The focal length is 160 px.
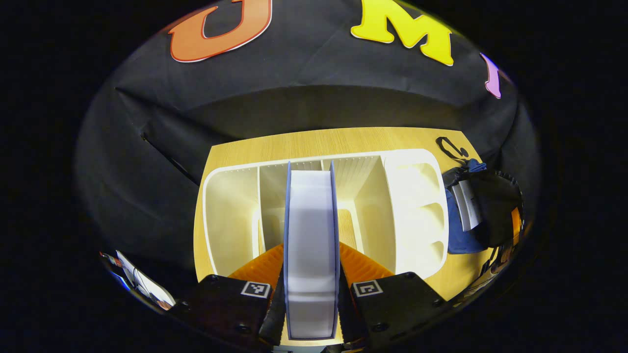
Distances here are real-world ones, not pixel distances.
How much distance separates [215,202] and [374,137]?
18.86 inches

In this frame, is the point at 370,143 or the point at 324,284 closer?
the point at 324,284

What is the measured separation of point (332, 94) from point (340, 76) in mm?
64

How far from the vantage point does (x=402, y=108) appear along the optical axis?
0.397m

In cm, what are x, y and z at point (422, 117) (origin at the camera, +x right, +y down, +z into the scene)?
(40.8, -25.9, 43.1)

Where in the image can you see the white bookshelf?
[230, 215]

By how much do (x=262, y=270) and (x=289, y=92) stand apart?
0.402 meters

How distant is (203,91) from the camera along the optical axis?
0.259 meters

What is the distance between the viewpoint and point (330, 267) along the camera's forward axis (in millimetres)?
97

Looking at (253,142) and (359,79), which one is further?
(253,142)

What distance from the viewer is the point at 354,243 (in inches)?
12.01

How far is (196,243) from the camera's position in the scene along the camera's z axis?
0.306 metres

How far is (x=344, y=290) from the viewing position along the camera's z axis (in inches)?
2.67

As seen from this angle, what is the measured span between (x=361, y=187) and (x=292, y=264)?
0.223 metres

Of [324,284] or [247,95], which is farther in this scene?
[247,95]

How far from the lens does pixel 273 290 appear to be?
6.5 cm

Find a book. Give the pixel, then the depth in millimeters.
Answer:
(311, 206), 131 millimeters

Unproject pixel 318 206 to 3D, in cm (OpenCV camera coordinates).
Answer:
(0.5, 2.7, 13.1)

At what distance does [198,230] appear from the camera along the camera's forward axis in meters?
0.323
